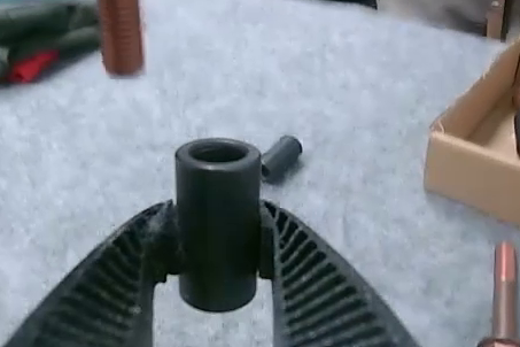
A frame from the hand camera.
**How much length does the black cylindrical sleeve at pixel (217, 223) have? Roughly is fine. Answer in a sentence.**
A ruler laid along the black cylindrical sleeve at pixel (217, 223) would read about 4 cm.

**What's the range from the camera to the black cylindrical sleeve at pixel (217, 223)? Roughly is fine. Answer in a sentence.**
In this image, the depth of the black cylindrical sleeve at pixel (217, 223) is roughly 11 cm.

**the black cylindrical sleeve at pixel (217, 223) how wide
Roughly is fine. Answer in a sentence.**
For the black cylindrical sleeve at pixel (217, 223), the width is 2 cm.

